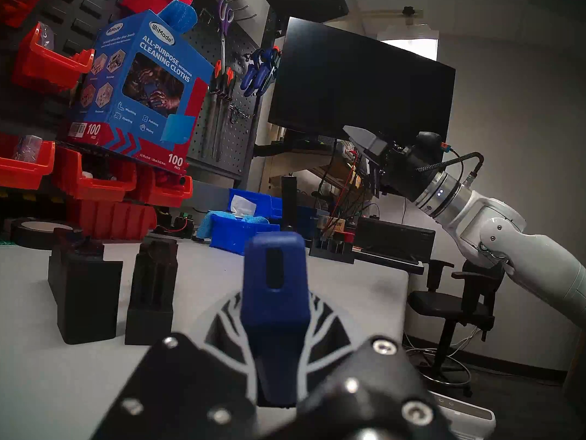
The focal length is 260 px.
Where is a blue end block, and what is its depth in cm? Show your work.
Pixel: (275, 315)
Edges: (240, 319), (310, 319)
Apparent span = 310 - 240 = 70 px
Real span: about 2.5 cm
Depth = focal length * real span / apparent span = 260 * 2.5 / 70 = 9.3 cm
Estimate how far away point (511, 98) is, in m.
2.011
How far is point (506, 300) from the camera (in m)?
1.972
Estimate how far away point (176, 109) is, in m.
0.470
